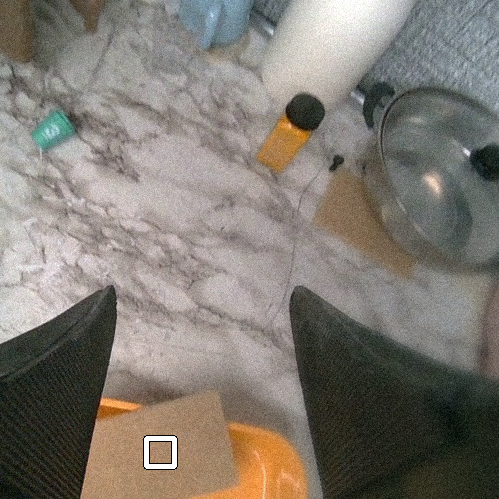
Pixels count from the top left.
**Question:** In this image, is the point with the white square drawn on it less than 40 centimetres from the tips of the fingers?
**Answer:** Yes

